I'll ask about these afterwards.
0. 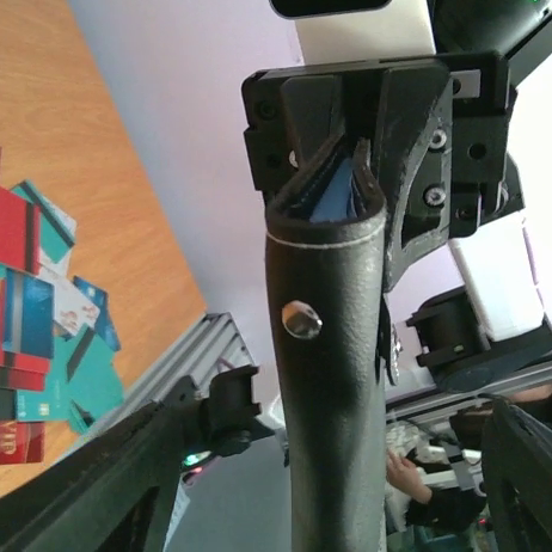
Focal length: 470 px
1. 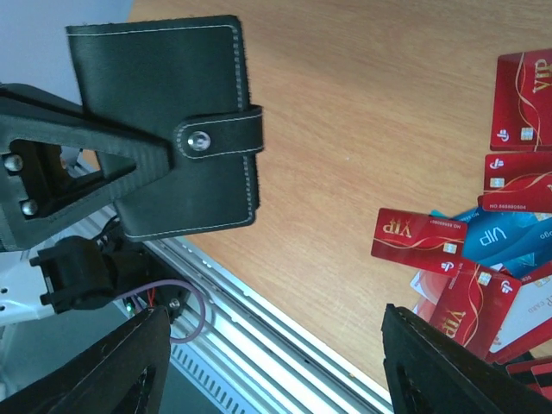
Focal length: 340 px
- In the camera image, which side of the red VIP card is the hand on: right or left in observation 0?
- right
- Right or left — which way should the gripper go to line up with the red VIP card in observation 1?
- right
